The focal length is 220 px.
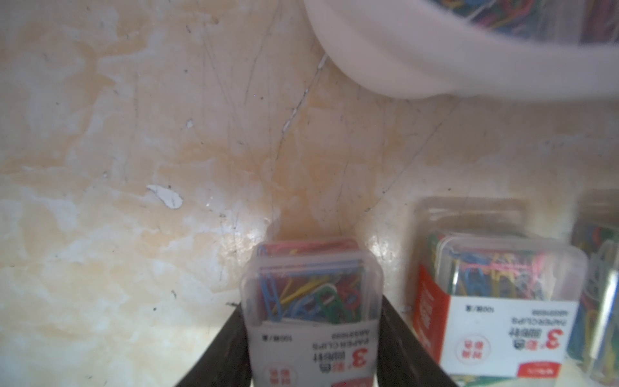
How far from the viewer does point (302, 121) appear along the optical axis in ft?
0.308

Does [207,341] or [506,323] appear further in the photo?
[207,341]

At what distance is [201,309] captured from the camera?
111 mm

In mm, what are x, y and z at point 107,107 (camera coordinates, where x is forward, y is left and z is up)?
(94, 88, 34)

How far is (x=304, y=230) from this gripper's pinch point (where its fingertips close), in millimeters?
34

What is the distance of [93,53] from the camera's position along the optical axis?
0.090 m

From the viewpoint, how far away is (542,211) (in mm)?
100

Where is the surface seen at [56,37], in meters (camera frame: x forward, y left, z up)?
(0.089, 0.105, 0.059)

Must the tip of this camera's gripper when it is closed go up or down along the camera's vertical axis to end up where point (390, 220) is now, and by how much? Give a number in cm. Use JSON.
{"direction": "up", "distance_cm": 3.8}

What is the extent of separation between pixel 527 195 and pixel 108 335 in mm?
217

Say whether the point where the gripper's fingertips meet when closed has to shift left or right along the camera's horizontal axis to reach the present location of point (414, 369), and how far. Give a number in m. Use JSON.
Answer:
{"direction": "right", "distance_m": 0.027}

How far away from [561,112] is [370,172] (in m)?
0.083

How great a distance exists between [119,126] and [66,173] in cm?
3.4

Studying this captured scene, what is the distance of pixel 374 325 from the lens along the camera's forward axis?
75 mm

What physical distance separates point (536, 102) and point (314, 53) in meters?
0.095

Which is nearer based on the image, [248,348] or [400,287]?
[248,348]

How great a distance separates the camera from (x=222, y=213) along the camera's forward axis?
0.102 m

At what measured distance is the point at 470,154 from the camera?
9.6 centimetres

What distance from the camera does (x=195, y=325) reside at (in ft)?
0.369

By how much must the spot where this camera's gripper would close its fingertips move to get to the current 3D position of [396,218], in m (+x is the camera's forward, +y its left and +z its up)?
(0.007, -0.039, 0.038)

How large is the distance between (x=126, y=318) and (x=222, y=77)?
4.83 inches

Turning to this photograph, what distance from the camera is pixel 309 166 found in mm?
98

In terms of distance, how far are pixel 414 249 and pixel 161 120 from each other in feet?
0.422

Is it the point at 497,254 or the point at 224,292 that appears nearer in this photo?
the point at 497,254

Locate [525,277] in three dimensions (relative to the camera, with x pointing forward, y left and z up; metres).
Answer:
(0.085, -0.084, -0.032)
